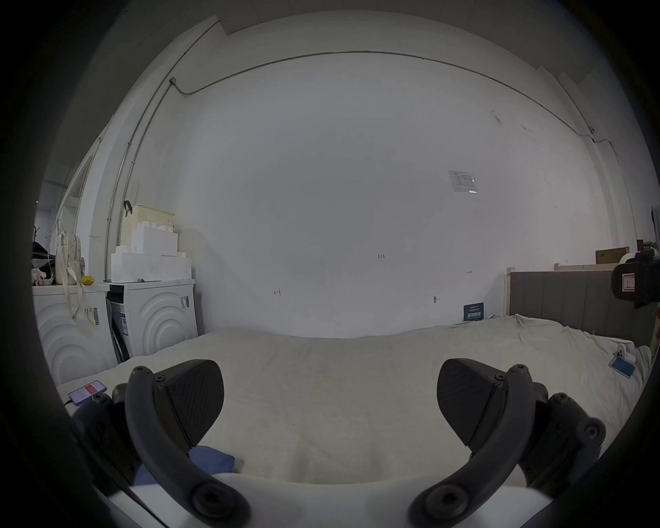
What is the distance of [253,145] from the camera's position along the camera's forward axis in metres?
1.245

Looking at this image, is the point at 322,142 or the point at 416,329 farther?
the point at 322,142

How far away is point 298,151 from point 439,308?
1.410m

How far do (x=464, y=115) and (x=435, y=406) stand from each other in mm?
2044

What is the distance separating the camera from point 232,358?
708mm

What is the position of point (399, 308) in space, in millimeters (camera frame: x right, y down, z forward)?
(414, 265, 1113)

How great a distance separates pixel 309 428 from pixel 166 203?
1.980 m

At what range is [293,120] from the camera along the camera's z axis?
4.018ft

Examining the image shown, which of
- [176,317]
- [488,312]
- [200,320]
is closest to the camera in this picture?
[176,317]

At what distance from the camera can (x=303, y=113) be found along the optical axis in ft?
4.004

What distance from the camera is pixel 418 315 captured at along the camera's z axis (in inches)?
43.35

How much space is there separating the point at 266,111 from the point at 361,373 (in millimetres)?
1906

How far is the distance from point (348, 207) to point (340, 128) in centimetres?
63.7

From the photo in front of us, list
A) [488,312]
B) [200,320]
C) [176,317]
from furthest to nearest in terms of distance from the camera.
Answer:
[200,320]
[488,312]
[176,317]

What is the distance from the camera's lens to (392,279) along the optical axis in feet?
3.692

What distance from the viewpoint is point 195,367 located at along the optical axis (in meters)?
0.065

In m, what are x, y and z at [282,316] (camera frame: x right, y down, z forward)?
(-0.306, 0.326, 1.175)

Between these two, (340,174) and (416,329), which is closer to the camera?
(416,329)

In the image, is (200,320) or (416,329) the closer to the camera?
(416,329)

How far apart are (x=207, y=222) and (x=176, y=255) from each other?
0.360m

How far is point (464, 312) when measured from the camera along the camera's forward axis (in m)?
1.072

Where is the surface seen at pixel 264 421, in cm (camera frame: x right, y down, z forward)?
(-16.4, 38.9, 36.0)

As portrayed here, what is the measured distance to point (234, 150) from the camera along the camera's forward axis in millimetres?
1260
